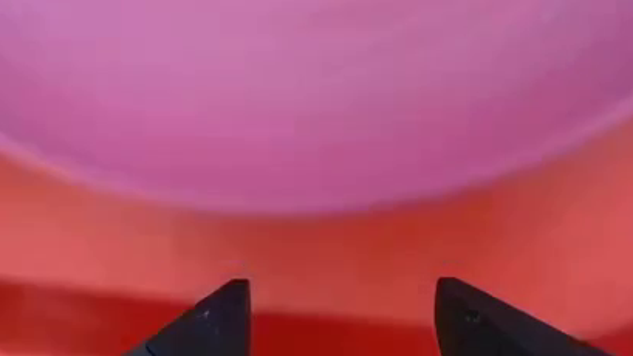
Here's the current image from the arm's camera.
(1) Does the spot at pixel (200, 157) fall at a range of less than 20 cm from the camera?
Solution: Yes.
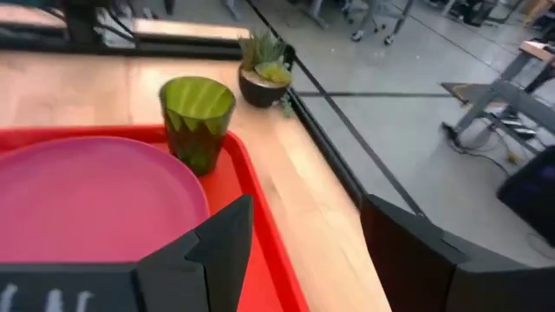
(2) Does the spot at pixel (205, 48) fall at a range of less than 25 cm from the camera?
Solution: No.
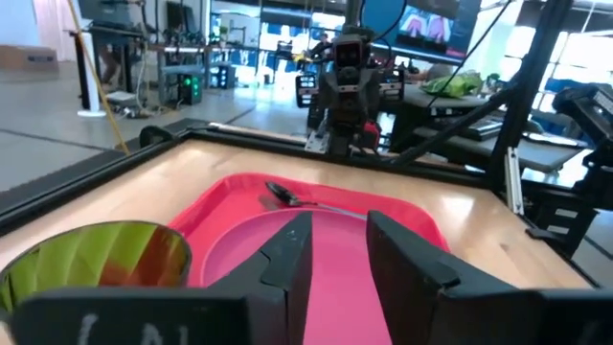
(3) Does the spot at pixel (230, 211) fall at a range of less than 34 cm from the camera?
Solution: No.
